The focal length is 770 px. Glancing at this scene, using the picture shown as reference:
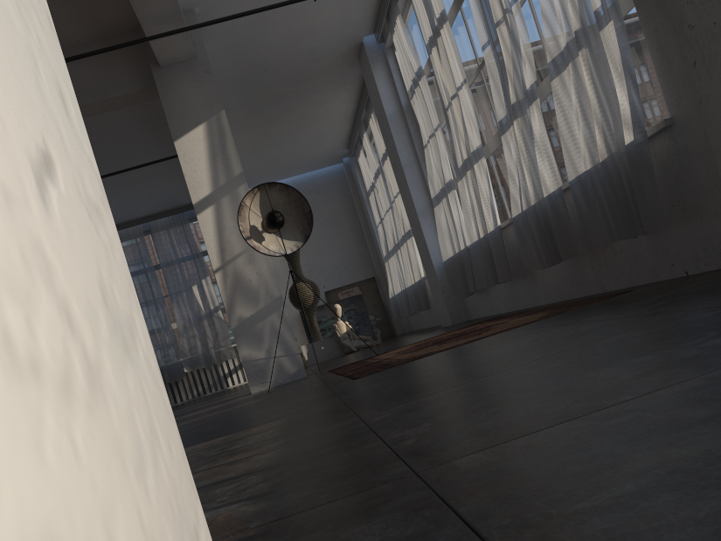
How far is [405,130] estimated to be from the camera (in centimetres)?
1040

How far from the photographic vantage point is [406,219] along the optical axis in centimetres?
1210

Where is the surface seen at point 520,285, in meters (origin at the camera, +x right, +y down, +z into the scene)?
(1.58, 0.15, 7.59)

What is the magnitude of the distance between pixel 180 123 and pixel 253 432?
222 inches

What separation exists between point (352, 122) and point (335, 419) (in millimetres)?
12110

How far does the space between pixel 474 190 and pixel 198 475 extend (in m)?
5.89

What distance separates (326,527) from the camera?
1051 mm

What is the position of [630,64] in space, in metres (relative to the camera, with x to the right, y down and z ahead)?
(1.48, -1.13, 4.25)

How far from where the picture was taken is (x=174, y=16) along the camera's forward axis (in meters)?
7.13

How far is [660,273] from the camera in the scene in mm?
4764

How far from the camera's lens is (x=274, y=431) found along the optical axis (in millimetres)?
2790

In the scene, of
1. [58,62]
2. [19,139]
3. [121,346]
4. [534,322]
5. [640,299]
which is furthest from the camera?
[534,322]

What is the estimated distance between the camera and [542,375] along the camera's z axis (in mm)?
1966

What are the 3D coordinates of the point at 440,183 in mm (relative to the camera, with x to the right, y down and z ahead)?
(940, -1020, 9185)

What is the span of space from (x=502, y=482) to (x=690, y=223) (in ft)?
12.2

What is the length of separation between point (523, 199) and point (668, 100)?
6.83ft

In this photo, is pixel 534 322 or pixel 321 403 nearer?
pixel 321 403

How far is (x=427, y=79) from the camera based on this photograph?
30.2 feet

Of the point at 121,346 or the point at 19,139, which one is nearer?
the point at 19,139

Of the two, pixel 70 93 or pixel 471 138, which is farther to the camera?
pixel 471 138

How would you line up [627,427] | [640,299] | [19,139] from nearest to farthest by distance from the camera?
[19,139]
[627,427]
[640,299]

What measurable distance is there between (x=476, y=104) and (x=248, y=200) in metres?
2.43

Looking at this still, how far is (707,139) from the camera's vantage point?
3.91 metres
